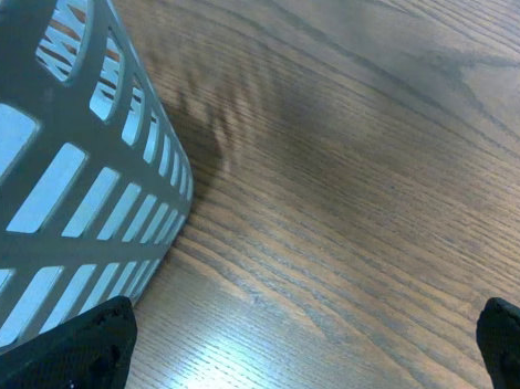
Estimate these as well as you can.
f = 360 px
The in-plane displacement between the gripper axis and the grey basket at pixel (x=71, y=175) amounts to 6.4 cm left and 3.3 cm up.
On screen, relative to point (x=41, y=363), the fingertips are higher.
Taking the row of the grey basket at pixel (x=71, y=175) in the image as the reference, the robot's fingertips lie below it.
